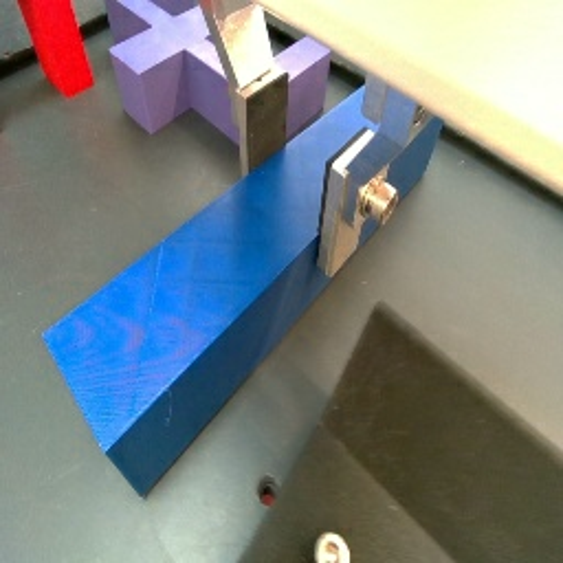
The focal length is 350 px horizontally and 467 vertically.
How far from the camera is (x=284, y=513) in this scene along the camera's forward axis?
11.4 centimetres

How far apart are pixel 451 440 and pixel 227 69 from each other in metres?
0.134

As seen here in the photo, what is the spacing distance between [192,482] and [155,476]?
0.52 inches

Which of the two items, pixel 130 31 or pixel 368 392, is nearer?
pixel 368 392

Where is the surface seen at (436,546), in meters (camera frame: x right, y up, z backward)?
(0.053, -0.065, -0.112)

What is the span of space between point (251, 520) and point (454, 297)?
4.80 inches

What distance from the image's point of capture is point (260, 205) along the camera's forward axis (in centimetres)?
15.4

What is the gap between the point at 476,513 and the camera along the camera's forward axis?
106 millimetres

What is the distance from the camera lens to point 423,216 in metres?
0.195

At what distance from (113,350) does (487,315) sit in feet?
0.538

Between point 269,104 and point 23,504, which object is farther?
point 269,104

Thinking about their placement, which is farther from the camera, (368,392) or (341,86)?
(341,86)

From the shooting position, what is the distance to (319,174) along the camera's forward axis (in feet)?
0.545

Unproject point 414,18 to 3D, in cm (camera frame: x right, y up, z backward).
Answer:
(2.6, 3.7, -6.3)

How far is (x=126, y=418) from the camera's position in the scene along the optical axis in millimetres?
104

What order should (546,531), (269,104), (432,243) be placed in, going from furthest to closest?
(432,243)
(269,104)
(546,531)

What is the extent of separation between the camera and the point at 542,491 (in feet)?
0.322

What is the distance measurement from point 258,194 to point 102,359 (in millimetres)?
83

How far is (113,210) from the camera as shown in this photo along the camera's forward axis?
0.603 ft

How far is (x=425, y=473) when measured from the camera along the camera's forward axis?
0.369 feet

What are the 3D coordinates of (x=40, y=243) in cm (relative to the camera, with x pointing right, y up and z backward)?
(-11.7, 1.5, -17.1)

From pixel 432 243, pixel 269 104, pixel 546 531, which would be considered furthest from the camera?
pixel 432 243

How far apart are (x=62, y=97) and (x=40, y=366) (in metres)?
0.157
